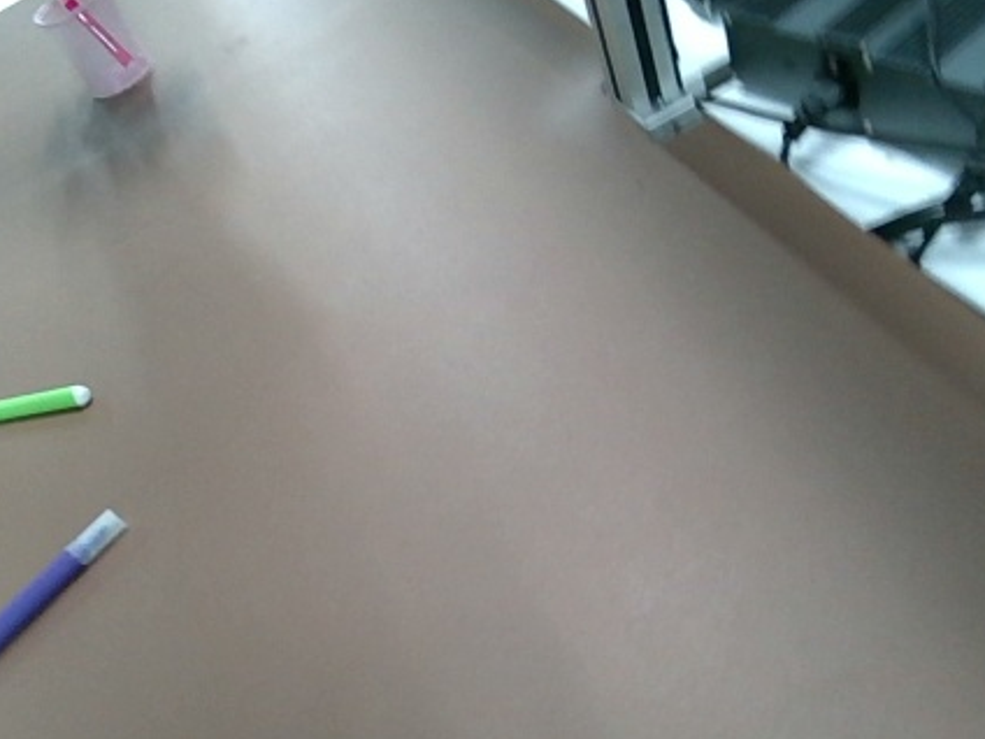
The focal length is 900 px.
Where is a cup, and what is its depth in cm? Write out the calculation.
Pixel: (96, 38)
Edge pixels: (68, 55), (125, 23)
Span in the image = √((125 − 68)² + (55 − 23)²) = 65 px
Real span ≈ 7.5 cm
Distance = focal length × real span / span in the image = 900 × 7.5 / 65 = 103.8 cm
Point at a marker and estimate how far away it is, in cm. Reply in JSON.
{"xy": [101, 533], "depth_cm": 56.3}
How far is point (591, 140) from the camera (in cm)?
65.2
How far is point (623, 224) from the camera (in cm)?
58.2
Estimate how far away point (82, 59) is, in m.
1.03
